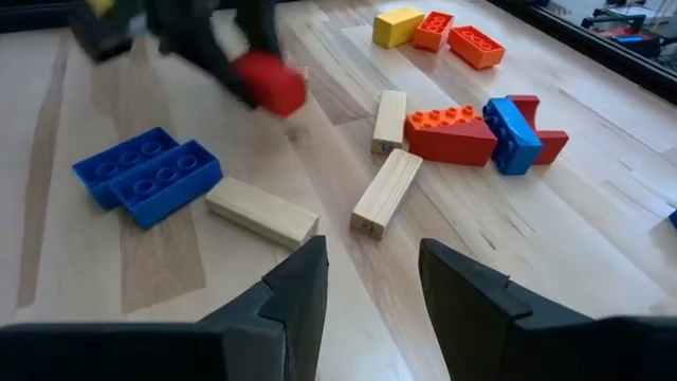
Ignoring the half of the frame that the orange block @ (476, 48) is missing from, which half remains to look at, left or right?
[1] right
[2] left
[1] right

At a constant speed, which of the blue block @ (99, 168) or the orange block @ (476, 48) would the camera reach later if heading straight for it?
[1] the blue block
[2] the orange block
[2] the orange block

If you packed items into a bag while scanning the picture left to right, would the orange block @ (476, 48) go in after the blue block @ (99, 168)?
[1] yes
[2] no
[1] yes

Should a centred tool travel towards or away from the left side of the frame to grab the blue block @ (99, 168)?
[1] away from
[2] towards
[2] towards

